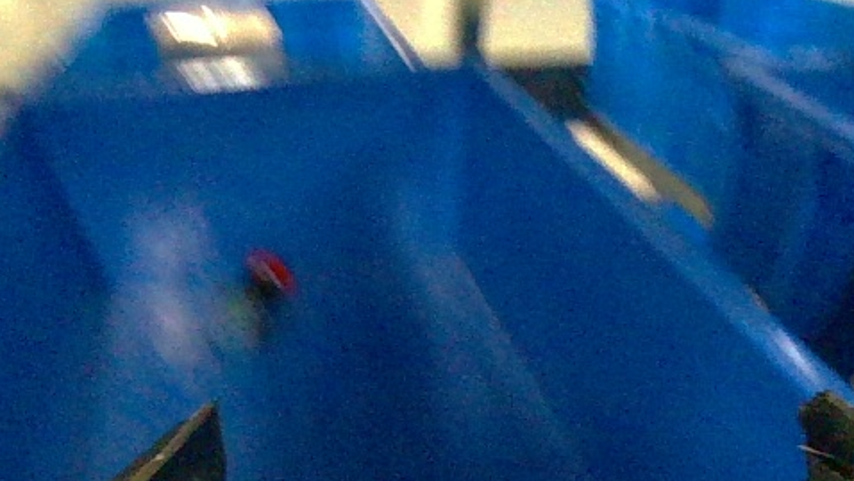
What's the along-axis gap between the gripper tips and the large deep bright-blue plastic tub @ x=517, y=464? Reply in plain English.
The gripper's remaining advance to be level with the large deep bright-blue plastic tub @ x=517, y=464 is 25.6 cm.
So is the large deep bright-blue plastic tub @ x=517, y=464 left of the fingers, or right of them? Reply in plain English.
To bring the tool in line with the large deep bright-blue plastic tub @ x=517, y=464, nudge it right.
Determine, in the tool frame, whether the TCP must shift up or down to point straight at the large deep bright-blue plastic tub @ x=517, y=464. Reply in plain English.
For pointing at the large deep bright-blue plastic tub @ x=517, y=464, the required vertical shift in the gripper frame is down.
